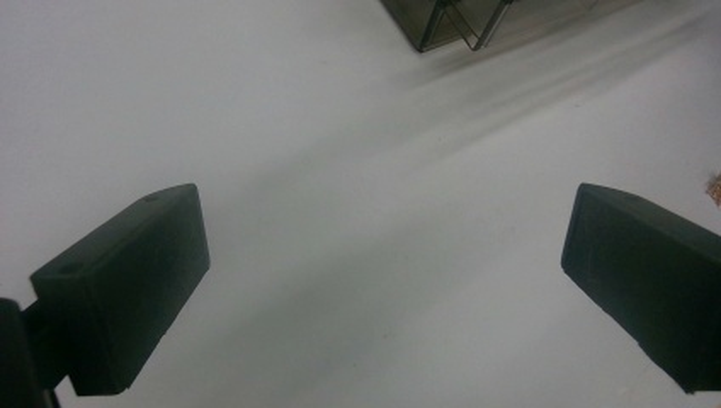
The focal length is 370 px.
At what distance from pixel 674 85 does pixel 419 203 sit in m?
0.20

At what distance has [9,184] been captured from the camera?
0.548 ft

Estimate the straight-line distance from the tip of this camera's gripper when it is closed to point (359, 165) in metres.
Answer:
0.09

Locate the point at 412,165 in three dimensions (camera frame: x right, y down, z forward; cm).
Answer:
(2.8, -2.1, 19.9)

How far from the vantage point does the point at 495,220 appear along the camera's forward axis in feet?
0.64

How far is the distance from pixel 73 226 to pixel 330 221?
116 millimetres

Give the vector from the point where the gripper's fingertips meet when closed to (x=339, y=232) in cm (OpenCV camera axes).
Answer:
(-2.0, 1.2, 6.9)

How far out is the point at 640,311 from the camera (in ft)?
0.23

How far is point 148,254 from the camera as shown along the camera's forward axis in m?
0.07

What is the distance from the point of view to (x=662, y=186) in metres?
0.22

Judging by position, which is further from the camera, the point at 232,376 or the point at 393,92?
the point at 393,92

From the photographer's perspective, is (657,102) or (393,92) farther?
(657,102)

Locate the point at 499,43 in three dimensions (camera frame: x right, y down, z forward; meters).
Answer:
(0.090, -0.105, 0.239)

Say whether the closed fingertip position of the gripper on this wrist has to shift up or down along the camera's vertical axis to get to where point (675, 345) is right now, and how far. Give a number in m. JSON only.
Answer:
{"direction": "down", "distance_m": 0.023}

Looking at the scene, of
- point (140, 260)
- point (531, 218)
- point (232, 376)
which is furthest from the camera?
point (531, 218)

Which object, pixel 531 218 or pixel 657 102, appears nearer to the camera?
pixel 531 218

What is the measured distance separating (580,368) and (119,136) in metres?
0.25

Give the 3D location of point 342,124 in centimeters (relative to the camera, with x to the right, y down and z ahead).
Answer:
(-1.0, -4.4, 20.3)

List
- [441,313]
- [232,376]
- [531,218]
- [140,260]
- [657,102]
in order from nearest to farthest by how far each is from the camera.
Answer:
1. [140,260]
2. [232,376]
3. [441,313]
4. [531,218]
5. [657,102]

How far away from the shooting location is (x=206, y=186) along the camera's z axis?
0.590ft

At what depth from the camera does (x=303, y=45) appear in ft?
0.71

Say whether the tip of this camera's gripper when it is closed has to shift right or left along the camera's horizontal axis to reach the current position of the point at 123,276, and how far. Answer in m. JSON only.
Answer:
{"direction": "left", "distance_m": 0.051}

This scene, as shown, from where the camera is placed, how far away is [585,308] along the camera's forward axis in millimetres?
183

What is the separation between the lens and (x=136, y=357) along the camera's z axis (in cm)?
6.6

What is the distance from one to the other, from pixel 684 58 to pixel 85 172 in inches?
14.86

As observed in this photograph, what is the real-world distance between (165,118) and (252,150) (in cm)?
4.8

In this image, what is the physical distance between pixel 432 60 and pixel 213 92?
0.13m
